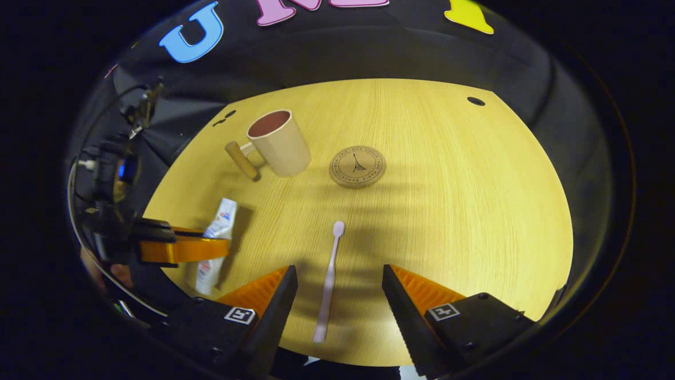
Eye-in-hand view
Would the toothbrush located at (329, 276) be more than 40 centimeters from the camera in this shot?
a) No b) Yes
a
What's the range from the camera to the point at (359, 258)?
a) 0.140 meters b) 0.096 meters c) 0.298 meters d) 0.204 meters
d
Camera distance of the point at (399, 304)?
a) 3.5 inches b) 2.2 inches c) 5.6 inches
a
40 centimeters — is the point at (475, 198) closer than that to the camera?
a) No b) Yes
b
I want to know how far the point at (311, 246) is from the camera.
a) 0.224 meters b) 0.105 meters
a
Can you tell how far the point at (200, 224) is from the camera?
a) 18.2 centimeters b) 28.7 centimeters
b
